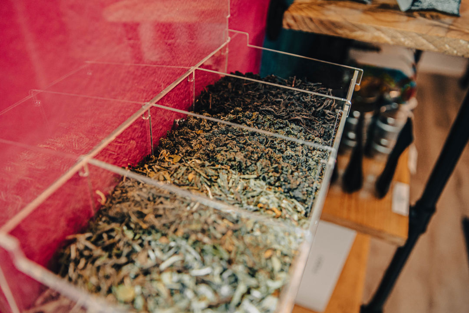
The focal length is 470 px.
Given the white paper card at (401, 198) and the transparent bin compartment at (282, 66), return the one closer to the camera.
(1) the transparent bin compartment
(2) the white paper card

1

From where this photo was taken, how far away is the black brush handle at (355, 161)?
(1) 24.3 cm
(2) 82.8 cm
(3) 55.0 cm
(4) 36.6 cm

2

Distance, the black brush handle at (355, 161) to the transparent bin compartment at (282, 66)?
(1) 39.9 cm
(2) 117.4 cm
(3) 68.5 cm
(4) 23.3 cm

4

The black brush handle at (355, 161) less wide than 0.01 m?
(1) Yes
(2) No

2

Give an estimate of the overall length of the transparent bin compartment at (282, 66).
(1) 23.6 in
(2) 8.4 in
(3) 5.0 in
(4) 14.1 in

2

